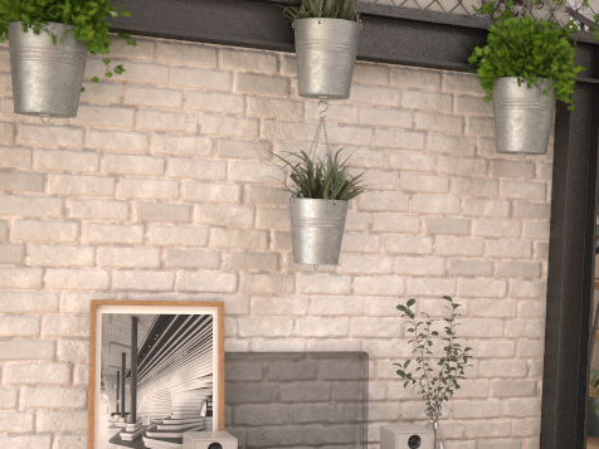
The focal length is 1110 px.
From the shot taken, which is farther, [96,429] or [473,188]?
[473,188]

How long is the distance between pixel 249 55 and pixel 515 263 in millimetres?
1208

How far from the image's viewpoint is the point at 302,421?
12.0 feet

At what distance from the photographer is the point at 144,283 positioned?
11.5 feet

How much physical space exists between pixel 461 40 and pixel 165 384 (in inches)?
60.0

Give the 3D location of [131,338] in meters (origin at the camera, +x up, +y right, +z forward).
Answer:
(-0.35, -0.51, 3.43)

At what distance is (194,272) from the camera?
355 centimetres

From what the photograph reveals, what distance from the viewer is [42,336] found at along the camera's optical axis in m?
3.40

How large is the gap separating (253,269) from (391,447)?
72 cm

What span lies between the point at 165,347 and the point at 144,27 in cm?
98

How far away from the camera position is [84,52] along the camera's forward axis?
10.5 feet

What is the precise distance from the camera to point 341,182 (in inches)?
136

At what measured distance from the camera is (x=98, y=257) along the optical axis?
3447 mm

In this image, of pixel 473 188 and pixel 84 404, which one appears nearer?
pixel 84 404

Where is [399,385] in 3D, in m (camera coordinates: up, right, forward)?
(-0.55, 0.34, 3.81)

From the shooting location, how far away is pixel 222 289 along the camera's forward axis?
3584mm

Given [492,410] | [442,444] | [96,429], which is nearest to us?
[96,429]

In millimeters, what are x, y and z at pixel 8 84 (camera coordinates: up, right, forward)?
(412, -855, 3347)

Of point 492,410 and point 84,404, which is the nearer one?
point 84,404

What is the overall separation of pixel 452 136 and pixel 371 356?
811 millimetres

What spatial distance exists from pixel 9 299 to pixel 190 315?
54cm

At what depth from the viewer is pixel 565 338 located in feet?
13.1

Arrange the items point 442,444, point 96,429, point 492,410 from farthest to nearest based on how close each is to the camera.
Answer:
point 492,410, point 442,444, point 96,429
